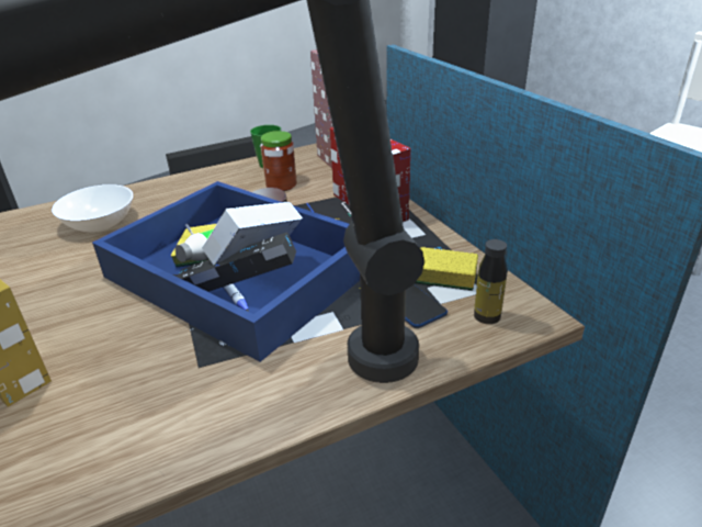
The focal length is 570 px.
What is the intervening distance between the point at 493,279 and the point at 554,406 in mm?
613

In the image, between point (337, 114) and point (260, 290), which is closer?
point (337, 114)

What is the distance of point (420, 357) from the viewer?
827 mm

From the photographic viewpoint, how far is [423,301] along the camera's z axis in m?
0.925

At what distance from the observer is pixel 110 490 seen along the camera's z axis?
25.65 inches

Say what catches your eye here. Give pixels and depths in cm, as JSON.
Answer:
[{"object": "box", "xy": [249, 228], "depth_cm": 89.8}, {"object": "jar", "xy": [279, 160], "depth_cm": 126.0}, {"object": "bowl", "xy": [93, 208], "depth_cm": 123.9}, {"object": "sponge", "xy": [449, 269], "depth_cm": 95.2}]

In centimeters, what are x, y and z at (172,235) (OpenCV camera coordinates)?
(-35.5, -5.5, 111.6)

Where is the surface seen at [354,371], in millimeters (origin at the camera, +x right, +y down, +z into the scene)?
(5, 152, 796)

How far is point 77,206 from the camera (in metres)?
1.221

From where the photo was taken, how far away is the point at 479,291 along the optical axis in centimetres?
86.4

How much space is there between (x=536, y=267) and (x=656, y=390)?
3.225 feet

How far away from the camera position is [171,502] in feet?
2.135

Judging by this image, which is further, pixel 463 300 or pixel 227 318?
pixel 463 300

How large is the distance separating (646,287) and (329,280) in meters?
0.547

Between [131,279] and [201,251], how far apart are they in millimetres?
133

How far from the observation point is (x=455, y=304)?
0.930m

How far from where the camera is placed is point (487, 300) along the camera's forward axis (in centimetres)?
86.1
